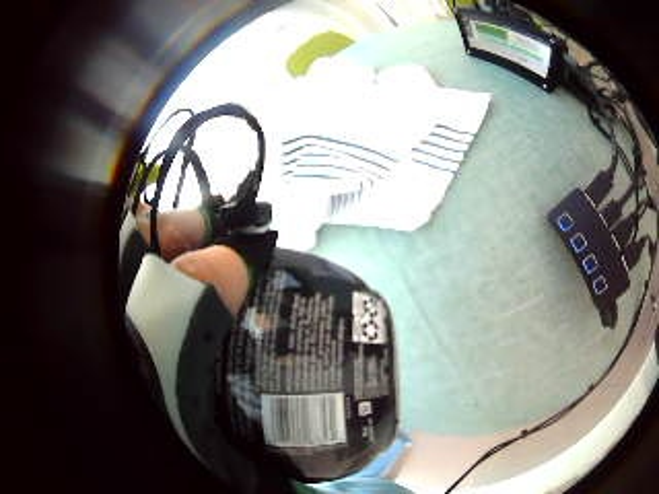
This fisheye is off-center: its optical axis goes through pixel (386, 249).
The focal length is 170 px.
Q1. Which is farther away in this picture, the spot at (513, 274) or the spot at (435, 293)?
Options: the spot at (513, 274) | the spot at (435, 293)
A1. the spot at (435, 293)

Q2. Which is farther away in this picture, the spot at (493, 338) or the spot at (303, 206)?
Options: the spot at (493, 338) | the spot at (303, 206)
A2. the spot at (303, 206)

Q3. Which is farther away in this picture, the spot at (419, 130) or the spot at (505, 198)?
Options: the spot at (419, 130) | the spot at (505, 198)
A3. the spot at (419, 130)

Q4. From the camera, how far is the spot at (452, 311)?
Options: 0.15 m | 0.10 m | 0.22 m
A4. 0.15 m

